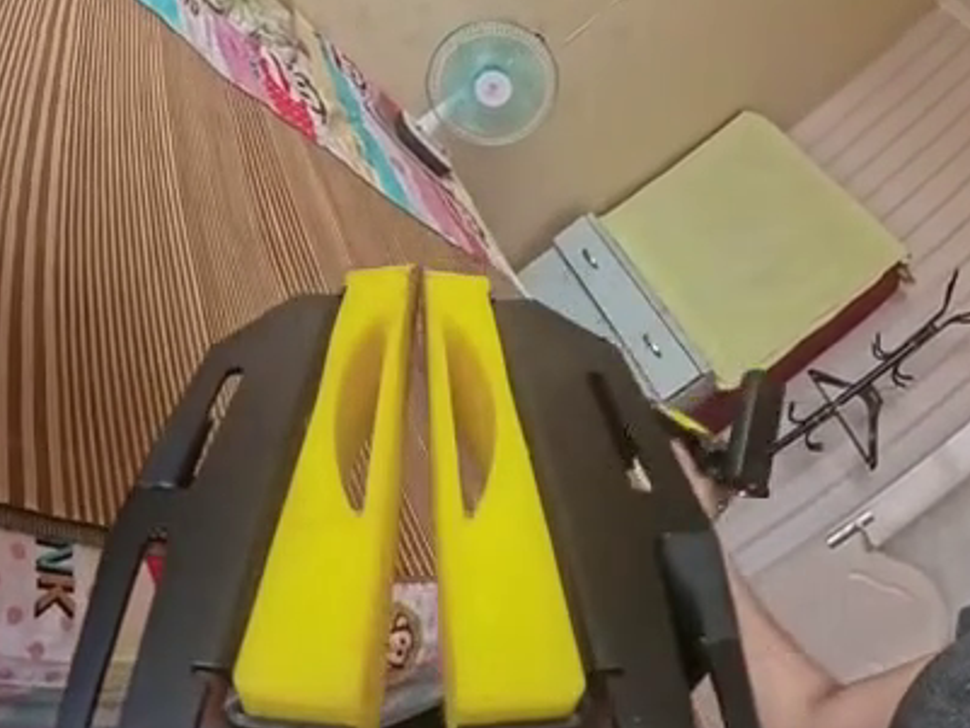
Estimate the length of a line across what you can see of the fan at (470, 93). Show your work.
Real size ≈ 43.8 cm
Edges: (429, 72), (536, 129)
Size in the image = sqrt((536 - 429)^2 + (129 - 72)^2) = 121 px
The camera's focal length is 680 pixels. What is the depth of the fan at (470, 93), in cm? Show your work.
Distance from the camera = focal length * real size / size in the image = 680 * 43.8 / 121 = 246.1 cm
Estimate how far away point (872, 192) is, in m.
3.326
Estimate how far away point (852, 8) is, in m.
3.188
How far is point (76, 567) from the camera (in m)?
0.390
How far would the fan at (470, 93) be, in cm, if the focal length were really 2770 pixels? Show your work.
Distance from the camera = focal length * real size / size in the image = 2770 * 43.8 / 121 = 1002.7 cm
